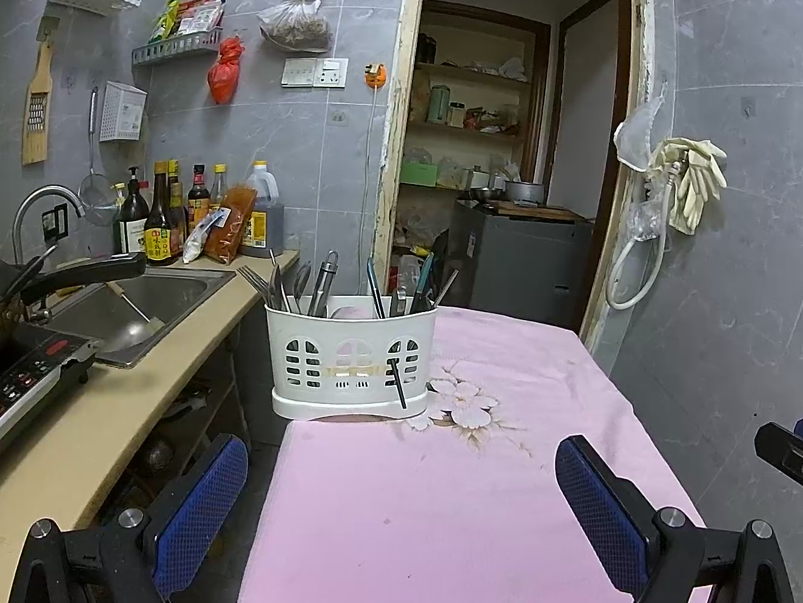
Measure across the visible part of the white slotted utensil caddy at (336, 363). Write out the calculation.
True span ≈ 17.7 cm
Opposite edges: (272, 363), (429, 364)
Apparent span = sqrt((429 - 272)^2 + (364 - 363)^2) = 157 px
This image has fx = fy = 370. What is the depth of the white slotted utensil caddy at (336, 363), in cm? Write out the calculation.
Distance = focal length * true span / apparent span = 370 * 17.7 / 157 = 41.7 cm
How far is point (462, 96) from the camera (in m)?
1.944
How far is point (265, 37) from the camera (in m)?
0.677
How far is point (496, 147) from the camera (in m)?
2.071
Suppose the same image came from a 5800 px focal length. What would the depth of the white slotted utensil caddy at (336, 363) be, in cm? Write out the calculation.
Distance = focal length * true span / apparent span = 5800 * 17.7 / 157 = 653.9 cm
